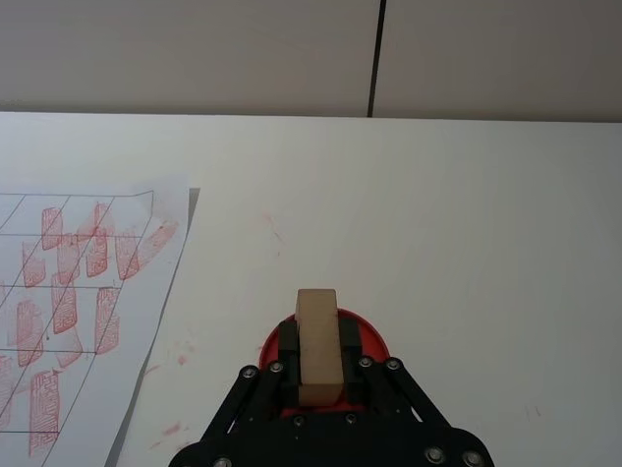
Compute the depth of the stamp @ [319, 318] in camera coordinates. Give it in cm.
16.9 cm
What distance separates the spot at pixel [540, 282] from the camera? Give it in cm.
23.0 cm
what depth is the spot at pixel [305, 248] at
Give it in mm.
248 mm
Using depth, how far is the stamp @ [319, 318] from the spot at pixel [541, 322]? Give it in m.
0.133 m
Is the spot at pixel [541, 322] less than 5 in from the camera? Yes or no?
no
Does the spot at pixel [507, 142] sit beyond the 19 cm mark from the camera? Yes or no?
yes
